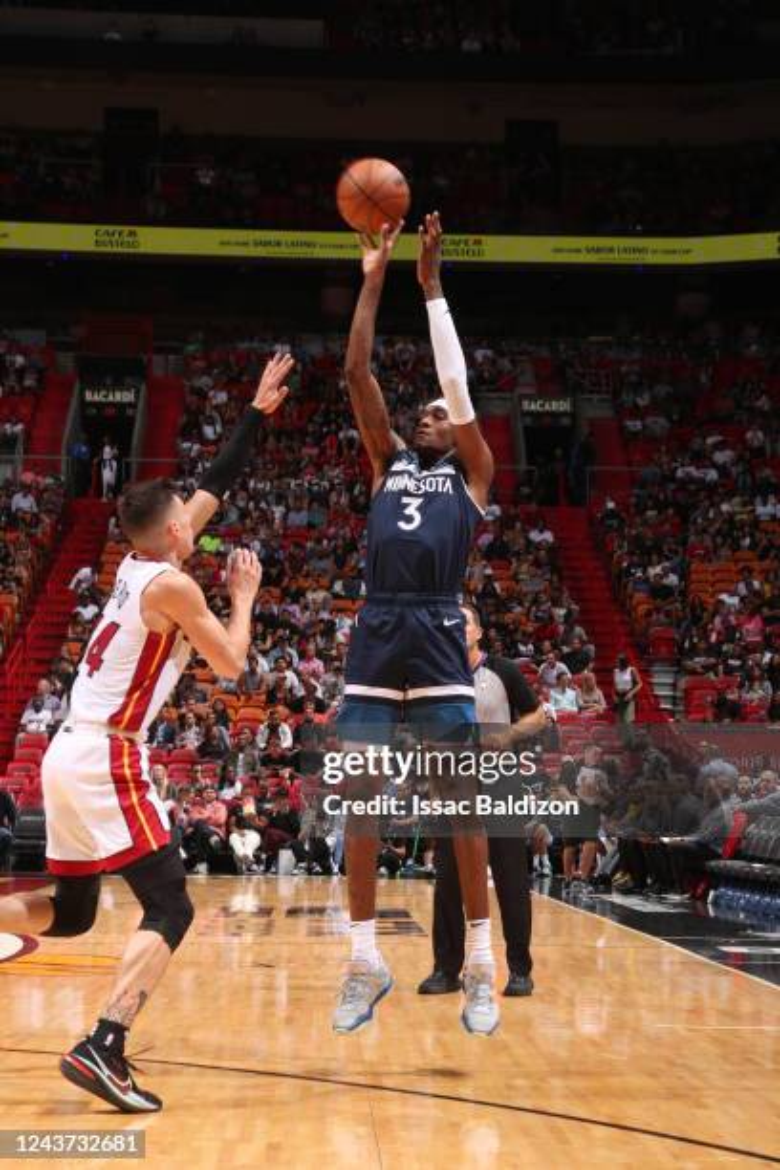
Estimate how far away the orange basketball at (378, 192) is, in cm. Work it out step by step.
Opposite edges: (370, 157), (370, 236)
Real size ~ 30.5 cm
Apparent size = 236 - 157 = 79 px
Focal length ~ 1530 px
Distance = focal length * real size / apparent size = 1530 * 30.5 / 79 = 590.7 cm
